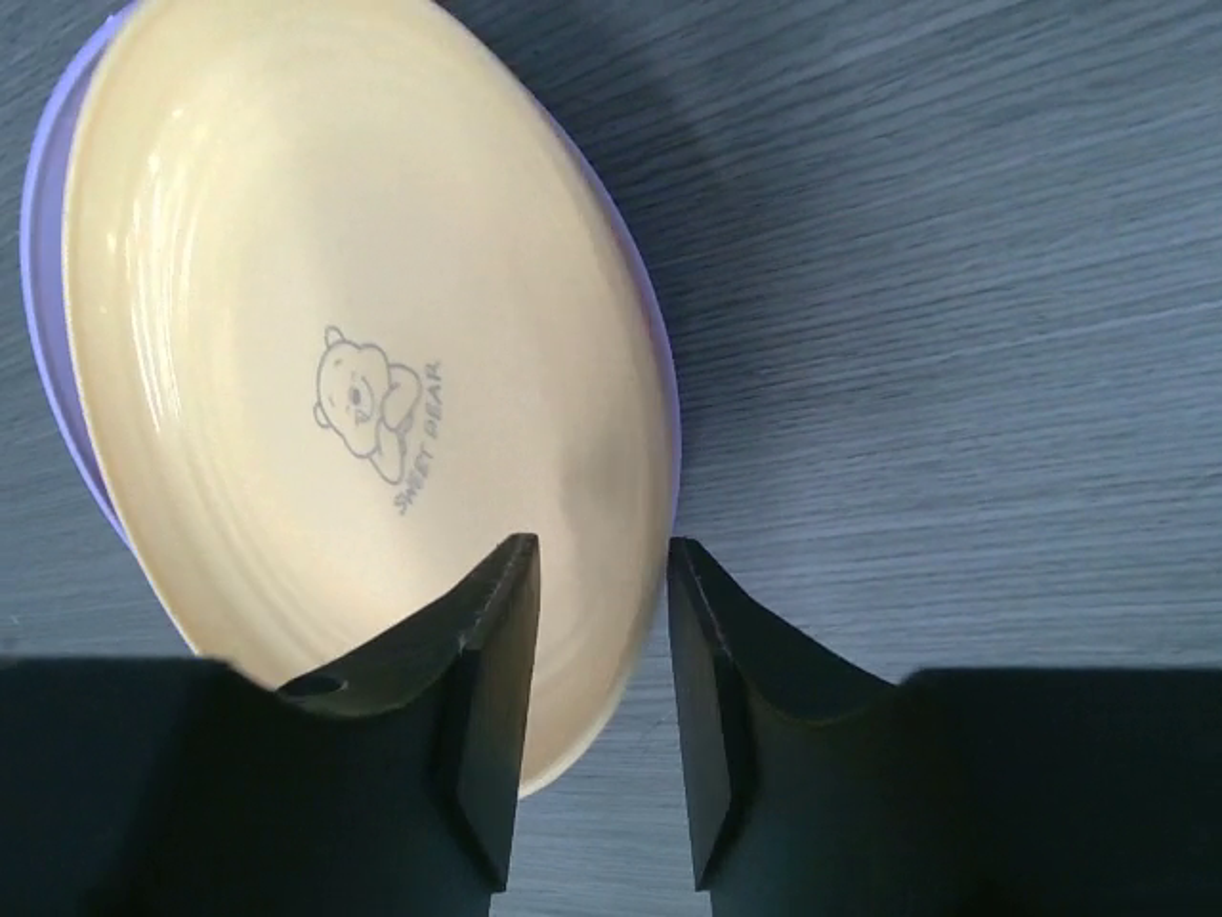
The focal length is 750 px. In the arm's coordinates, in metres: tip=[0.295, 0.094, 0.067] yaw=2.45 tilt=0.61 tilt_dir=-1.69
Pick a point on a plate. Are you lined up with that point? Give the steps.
Plate: at (367, 358)
Going straight down, the gripper lands at: (625, 518)
Gap right in the picture ≈ -0.076 m
Gap up in the picture ≈ 0.026 m
Picture right, in the arm's axes = (cos(yaw), sin(yaw)) = (cos(2.45), sin(2.45)) = (-0.770, 0.638)
Picture up, in the arm's axes = (-sin(yaw), cos(yaw)) = (-0.638, -0.770)
Move = gap right * picture right + gap up * picture up = -0.076 * (-0.770, 0.638) + 0.026 * (-0.638, -0.770) = (0.042, -0.069) m
Target = tip + move = (0.295, 0.094) + (0.042, -0.069) = (0.337, 0.025) m
Distance to move = sqrt(0.042^2 + (-0.069)^2) = 0.081 m
Lined up (within 0.02 m)? 0.081 >= 0.02, so no
